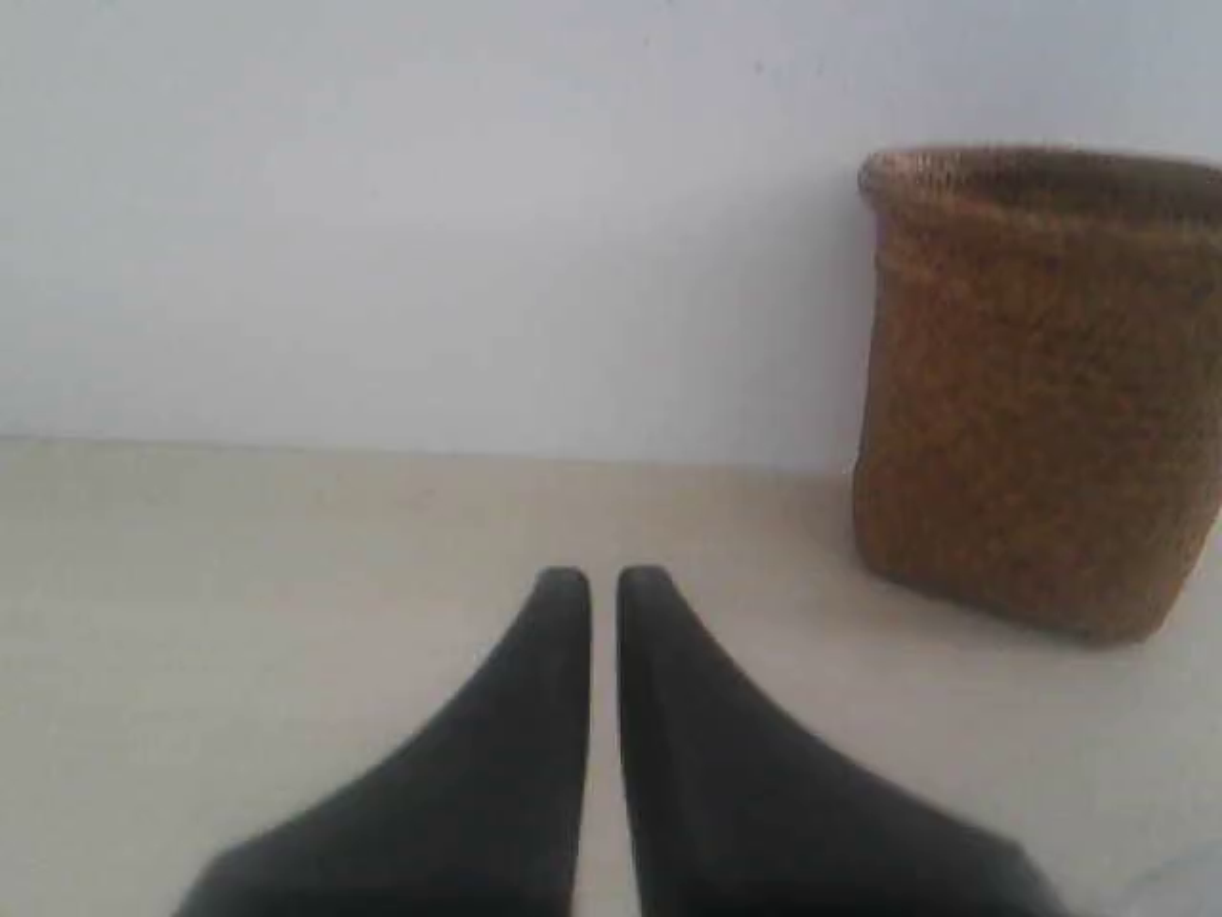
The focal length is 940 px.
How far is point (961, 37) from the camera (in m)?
0.568
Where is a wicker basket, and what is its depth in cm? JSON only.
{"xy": [1041, 383], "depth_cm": 45.7}
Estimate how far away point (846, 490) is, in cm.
67.5
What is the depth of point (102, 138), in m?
0.602
